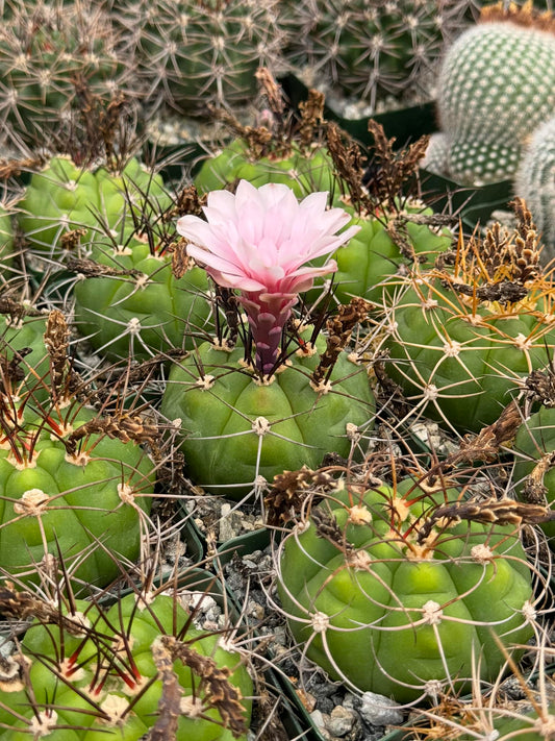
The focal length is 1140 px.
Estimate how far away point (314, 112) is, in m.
0.449
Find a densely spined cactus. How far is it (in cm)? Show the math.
Location: (404, 589)
Endpoints: (279, 564), (533, 614)
Apparent size = √((533 - 279)² + (614 - 564)²) = 259 px
True size ≈ 6.8 cm
Distance from the camera = focal length × true size / apparent size = 1140 × 6.8 / 259 = 29.9 cm
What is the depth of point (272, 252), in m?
0.306
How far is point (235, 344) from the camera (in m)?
0.357
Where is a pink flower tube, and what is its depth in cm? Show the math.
Location: (265, 251)
Endpoints: (262, 187), (271, 370)
Apparent size = √((271 - 262)² + (370 - 187)²) = 183 px
True size ≈ 5.0 cm
Distance from the camera = focal length × true size / apparent size = 1140 × 5.0 / 183 = 31.1 cm
